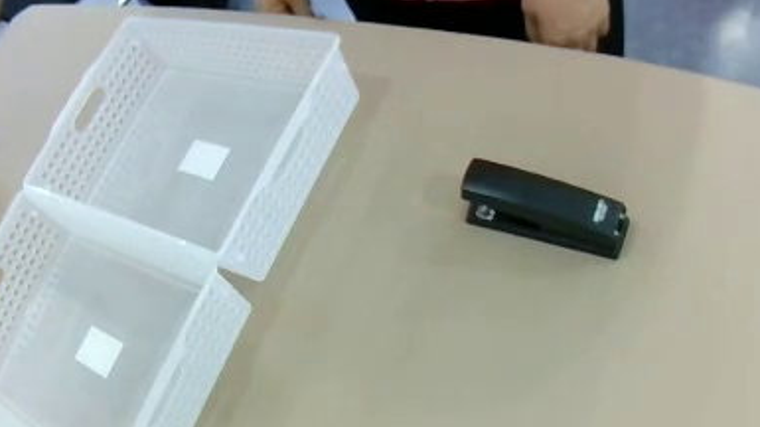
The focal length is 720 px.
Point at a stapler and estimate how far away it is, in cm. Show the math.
Pixel: (543, 204)
Edge pixels: (460, 187), (627, 229)
Apparent span = sqrt((627 - 460)**2 + (229 - 187)**2) = 172 px
Actual span ~ 11.8 cm
Depth = focal length * actual span / apparent span = 720 * 11.8 / 172 = 49.4 cm
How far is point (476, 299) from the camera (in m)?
0.511
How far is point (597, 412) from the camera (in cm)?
44.6
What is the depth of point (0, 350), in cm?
67.6
